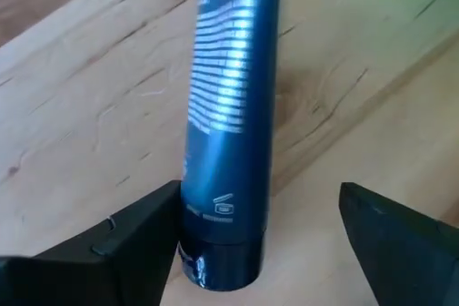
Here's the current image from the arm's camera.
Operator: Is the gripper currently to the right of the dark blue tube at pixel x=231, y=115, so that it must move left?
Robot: Yes
